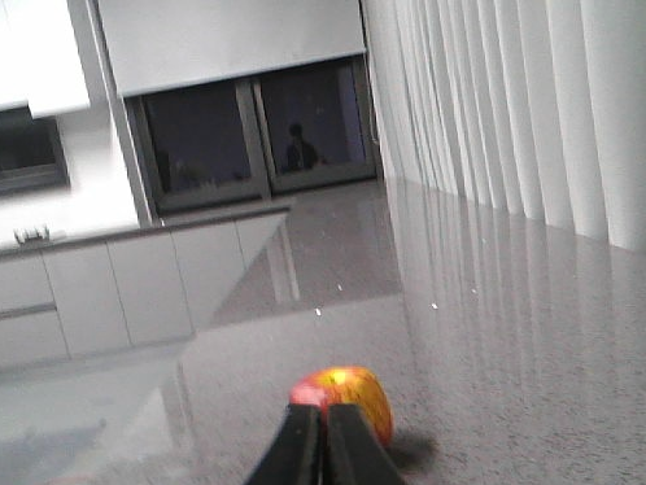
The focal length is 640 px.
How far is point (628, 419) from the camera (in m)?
0.45
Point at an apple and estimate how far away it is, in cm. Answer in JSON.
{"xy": [352, 383], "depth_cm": 44.1}
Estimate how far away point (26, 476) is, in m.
2.74
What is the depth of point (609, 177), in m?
1.00
